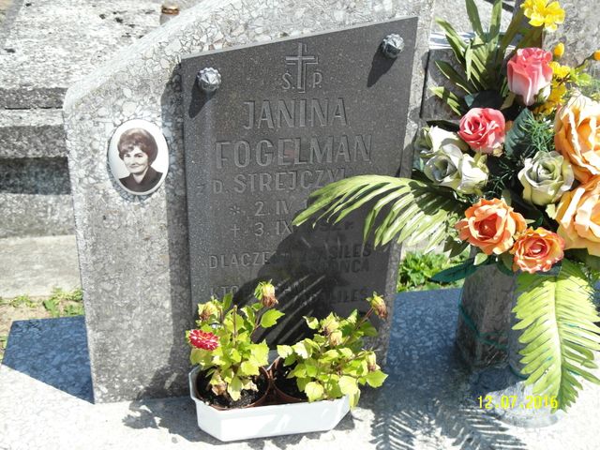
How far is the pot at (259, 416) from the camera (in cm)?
153.2
